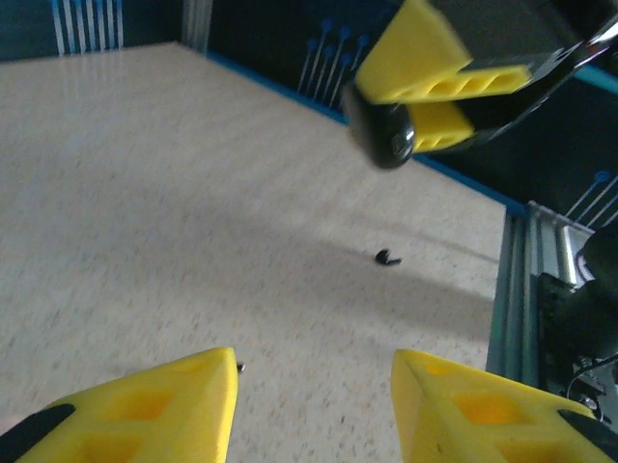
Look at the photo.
(1) Tell me the distance from the viewpoint to the point at (398,24). (in inches)
Solution: 5.5 inches
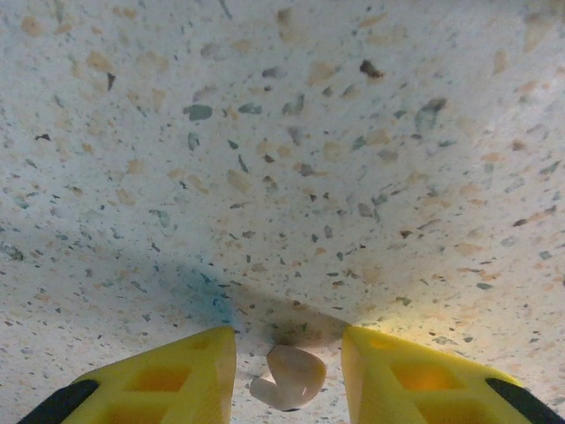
(2) Tell me the distance from the viewpoint to the point at (310,51). (in inches)
Solution: 2.1 inches
